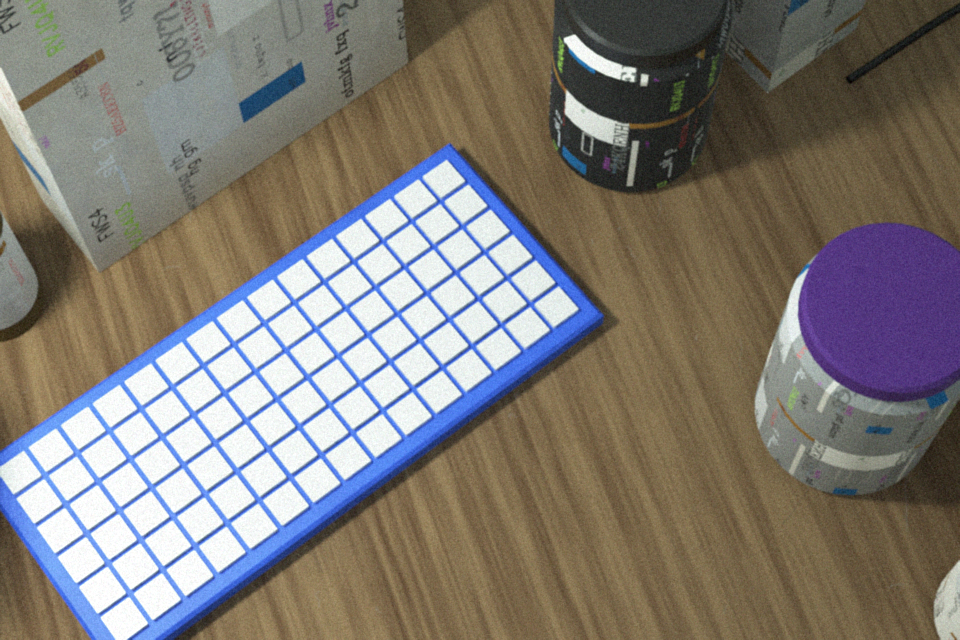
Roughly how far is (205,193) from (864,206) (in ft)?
1.161

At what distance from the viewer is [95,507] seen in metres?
0.876

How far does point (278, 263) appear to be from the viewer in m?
0.932

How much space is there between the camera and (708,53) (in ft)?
2.814

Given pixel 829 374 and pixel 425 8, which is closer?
pixel 829 374

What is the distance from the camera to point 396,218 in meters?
0.939

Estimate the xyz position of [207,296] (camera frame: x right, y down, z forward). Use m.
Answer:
(-0.144, -0.012, 0.940)

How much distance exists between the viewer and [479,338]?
2.993 feet

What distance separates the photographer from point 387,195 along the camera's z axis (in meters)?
0.948

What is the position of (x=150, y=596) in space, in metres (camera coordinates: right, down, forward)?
(-0.159, 0.133, 0.858)

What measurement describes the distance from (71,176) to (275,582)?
22.1 cm

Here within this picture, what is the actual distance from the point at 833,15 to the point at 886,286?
230 mm

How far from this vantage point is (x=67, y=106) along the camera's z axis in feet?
2.667

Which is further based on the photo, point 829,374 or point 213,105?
point 213,105

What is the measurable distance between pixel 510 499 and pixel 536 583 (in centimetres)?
4.5

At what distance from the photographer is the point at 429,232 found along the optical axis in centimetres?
93.5

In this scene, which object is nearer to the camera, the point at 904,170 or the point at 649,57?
the point at 649,57
